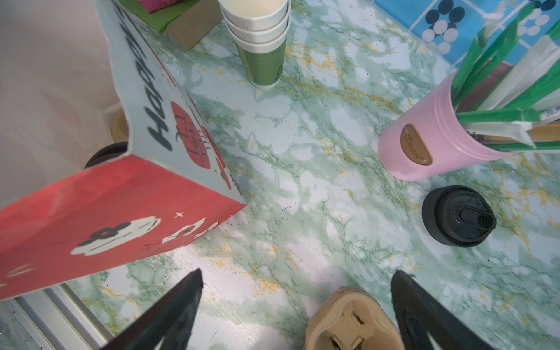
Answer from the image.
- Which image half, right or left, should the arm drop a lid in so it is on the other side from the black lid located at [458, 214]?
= left
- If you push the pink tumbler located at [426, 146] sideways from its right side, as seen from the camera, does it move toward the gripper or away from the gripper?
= toward the gripper
